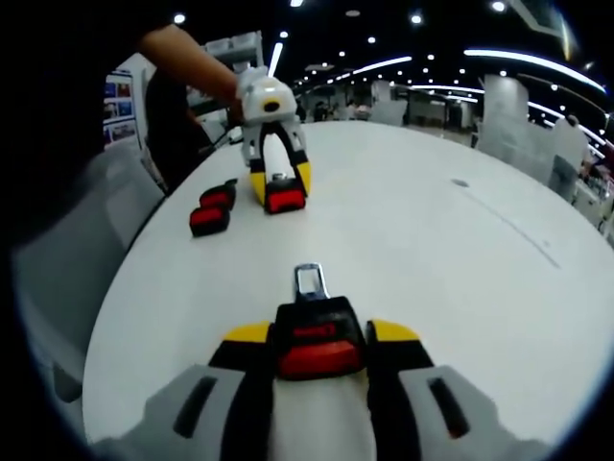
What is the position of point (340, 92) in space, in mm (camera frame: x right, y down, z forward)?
(796, -4428, 5173)

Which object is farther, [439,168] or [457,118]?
[457,118]

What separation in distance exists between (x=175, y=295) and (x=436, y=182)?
43.2 cm

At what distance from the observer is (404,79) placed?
4387 millimetres

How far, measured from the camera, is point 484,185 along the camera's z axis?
1.049 ft

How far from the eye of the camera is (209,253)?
8.06 inches

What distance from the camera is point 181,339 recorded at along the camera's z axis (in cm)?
11.7

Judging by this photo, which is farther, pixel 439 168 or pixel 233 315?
pixel 439 168

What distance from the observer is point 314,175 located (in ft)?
1.242

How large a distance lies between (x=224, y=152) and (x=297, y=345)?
901 millimetres

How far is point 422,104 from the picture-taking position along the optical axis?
14.570 ft

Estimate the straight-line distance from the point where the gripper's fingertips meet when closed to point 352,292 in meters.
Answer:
0.040

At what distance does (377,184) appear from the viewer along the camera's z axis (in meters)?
0.321

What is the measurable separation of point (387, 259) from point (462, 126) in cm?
629.2

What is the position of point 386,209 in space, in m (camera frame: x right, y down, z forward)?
(0.093, -0.032, 0.250)

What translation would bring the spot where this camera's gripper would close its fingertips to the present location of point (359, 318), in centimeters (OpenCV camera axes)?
(2.7, -0.3, 0.5)

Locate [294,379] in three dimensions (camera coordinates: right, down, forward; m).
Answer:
(-0.012, 0.085, 0.095)

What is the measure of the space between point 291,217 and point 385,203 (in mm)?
129

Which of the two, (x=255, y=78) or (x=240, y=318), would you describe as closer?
(x=240, y=318)

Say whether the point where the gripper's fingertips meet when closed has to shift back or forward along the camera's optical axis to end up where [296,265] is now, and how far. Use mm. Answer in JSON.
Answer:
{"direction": "forward", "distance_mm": 55}

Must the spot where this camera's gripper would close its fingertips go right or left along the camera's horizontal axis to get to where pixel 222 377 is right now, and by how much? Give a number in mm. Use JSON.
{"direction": "left", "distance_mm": 36}

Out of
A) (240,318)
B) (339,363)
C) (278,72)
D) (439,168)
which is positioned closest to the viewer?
(339,363)

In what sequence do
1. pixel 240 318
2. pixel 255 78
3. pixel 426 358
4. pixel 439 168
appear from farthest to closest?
1. pixel 439 168
2. pixel 255 78
3. pixel 240 318
4. pixel 426 358

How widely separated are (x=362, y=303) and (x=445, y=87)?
6855 mm

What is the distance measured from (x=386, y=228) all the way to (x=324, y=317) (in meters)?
0.144

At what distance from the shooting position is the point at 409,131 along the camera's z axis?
1.008 m

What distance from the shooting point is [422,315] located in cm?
12.4
